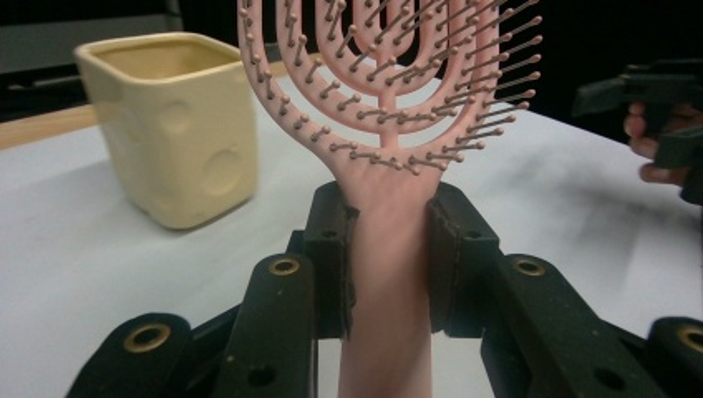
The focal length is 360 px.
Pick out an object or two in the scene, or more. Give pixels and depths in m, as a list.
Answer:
- cream square cup (176,125): 0.202 m
- brush handle (388,249): 0.092 m

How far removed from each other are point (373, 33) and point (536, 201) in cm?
31.0

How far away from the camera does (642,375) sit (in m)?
0.046

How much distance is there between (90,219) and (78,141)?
4.74 inches

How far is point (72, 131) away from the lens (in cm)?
36.8

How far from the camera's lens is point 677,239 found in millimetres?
317

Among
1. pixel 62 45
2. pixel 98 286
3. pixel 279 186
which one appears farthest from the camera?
pixel 62 45

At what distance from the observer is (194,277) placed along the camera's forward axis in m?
0.226

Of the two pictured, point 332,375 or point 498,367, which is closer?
point 498,367

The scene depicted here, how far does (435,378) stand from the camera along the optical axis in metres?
0.193

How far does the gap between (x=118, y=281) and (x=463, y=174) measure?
300 mm

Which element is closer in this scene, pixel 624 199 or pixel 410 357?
pixel 410 357

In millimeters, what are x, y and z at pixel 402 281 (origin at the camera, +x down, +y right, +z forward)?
(21, 13, 92)

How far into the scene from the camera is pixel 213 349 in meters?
0.064

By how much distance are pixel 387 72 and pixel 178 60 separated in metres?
0.236

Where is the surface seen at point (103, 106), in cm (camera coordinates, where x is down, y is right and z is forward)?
(-5.6, -15.0, 21.6)

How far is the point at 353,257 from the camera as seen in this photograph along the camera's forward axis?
9.2 cm

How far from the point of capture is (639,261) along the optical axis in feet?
0.946
